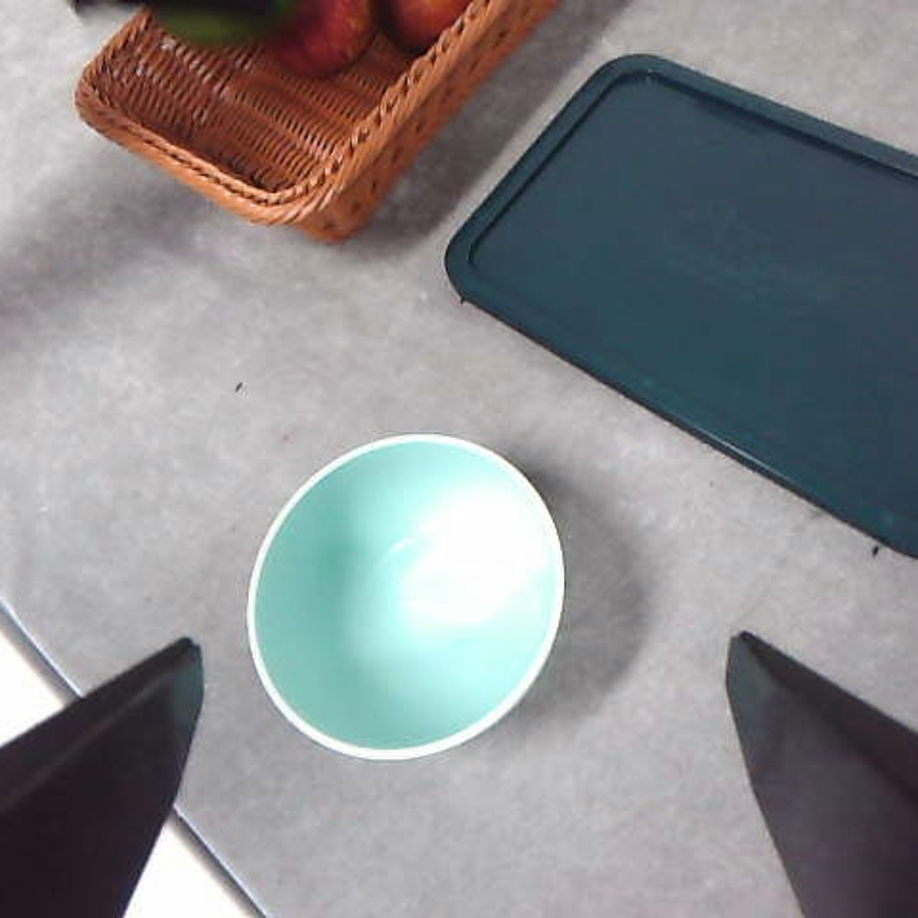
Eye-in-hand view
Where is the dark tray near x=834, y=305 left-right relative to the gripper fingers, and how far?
Right: 0.158 metres
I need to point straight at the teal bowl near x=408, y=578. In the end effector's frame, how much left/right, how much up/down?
Left: 0.025 metres, down: 0.113 metres
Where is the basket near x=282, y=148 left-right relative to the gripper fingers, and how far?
Left: 0.103 metres
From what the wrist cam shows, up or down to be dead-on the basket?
Up
